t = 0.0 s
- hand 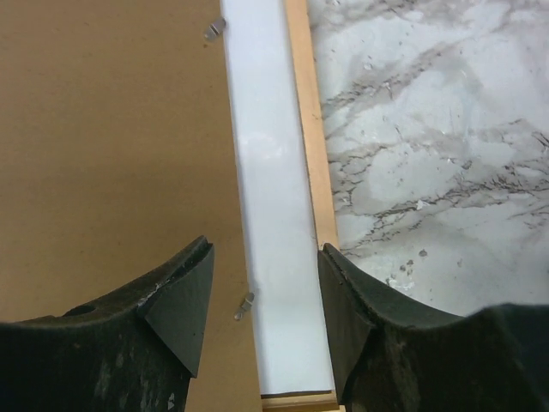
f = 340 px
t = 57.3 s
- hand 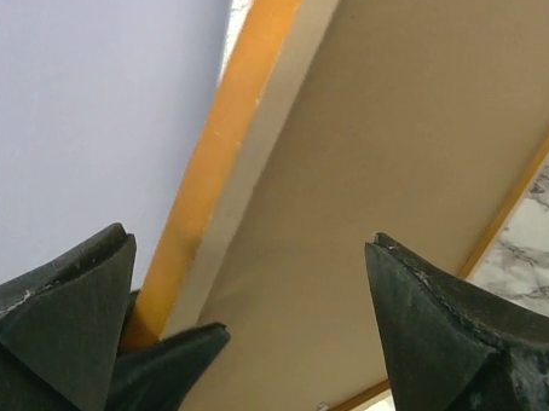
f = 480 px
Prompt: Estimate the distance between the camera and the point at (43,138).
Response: I'd estimate 59.5 centimeters.

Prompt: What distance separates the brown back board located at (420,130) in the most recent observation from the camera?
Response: That's 23.8 centimeters.

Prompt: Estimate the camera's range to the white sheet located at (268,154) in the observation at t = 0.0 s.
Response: That's 25.6 centimeters.

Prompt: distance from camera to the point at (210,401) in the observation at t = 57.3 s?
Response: The depth is 24.4 centimeters.

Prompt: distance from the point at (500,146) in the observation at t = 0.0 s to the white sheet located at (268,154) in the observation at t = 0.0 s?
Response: Close to 17.1 centimeters.

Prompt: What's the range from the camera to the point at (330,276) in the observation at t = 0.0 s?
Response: 10.9 centimeters or so.

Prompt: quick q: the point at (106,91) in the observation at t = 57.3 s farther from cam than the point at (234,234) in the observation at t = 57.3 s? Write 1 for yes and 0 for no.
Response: 1

